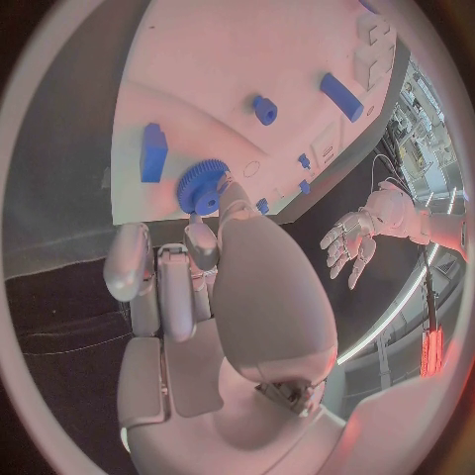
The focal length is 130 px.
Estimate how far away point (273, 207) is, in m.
0.328
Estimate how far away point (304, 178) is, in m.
0.273
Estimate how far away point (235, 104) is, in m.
0.076
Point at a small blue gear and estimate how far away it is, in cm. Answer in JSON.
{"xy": [197, 192], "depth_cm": 12.0}
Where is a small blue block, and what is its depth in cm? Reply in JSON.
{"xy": [153, 145], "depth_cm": 5.8}
